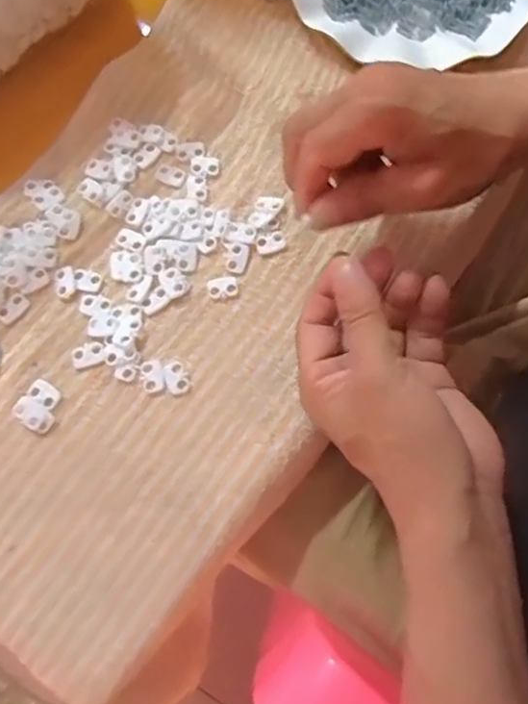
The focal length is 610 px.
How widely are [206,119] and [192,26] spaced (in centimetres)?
7.3

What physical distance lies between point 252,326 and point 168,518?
0.114 metres

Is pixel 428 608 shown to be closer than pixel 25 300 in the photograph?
Yes

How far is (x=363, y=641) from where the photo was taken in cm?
38.1

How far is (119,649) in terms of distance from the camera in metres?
0.332

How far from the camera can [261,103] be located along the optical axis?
15.54 inches

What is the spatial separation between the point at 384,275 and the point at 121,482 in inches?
7.17

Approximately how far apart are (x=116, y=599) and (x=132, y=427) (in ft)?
0.282

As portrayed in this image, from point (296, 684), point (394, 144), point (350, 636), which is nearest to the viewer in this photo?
point (394, 144)

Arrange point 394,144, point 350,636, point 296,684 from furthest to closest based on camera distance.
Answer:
point 350,636 > point 296,684 > point 394,144

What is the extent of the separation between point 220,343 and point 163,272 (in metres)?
0.056

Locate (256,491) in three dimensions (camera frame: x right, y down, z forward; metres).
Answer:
(-0.002, 0.074, 0.347)

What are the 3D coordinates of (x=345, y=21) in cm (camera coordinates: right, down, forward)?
(5.7, -23.2, 39.6)

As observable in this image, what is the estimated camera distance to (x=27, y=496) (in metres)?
0.357

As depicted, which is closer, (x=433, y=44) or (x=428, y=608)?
(x=428, y=608)

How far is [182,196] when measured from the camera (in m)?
0.382

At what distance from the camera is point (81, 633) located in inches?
13.16

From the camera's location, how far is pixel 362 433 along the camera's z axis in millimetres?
275

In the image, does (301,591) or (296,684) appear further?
(301,591)

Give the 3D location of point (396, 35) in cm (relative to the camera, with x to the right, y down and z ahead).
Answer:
(9.4, -22.7, 40.0)

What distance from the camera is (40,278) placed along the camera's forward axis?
0.380 metres

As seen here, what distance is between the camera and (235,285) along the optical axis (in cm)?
37.0

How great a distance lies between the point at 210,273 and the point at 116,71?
0.532 ft
